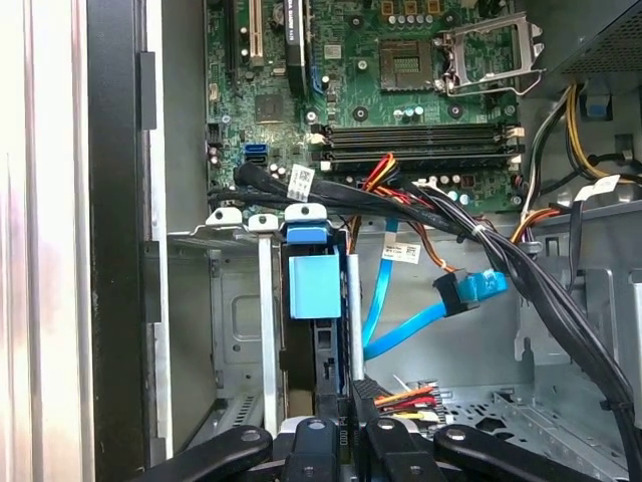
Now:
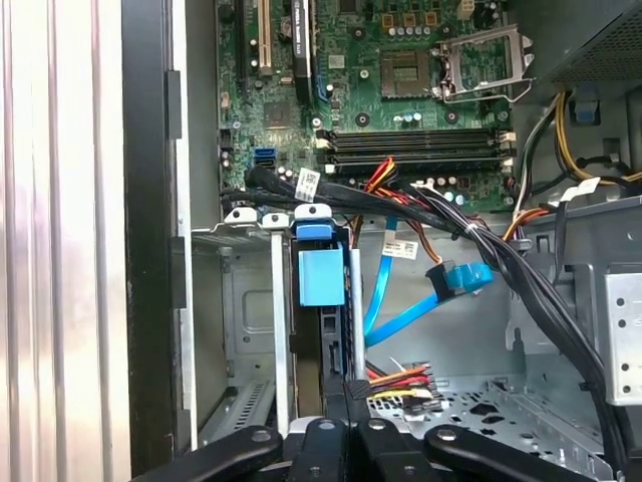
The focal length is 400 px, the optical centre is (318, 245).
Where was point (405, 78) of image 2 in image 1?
[406, 70]
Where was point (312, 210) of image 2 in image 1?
[304, 211]
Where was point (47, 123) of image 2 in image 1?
[23, 116]
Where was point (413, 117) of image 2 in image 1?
[415, 112]
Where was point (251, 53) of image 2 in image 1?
[241, 42]
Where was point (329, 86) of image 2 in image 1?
[325, 78]
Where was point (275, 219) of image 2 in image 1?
[263, 221]
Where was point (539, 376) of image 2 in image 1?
[548, 387]
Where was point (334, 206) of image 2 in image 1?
[330, 206]
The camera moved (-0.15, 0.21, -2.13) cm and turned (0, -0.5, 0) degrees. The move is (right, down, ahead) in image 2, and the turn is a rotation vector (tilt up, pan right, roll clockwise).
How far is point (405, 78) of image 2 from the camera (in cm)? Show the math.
Match in image 1: (406, 70)
Lens distortion: small
Corrected for the turn = (406, 70) rotated by (0, 0.5, 0) degrees = (410, 70)
Shift in y = 70 - 78 = -8 px, too small to triangulate
Depth ≈ 33.3 cm
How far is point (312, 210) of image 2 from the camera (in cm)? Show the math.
Match in image 1: (304, 211)
Lens distortion: small
Corrected for the turn = (304, 211) rotated by (0, 0.5, 0) degrees = (307, 211)
Shift in x = 307 - 312 = -5 px, too small to triangulate
Depth ≈ 18.9 cm
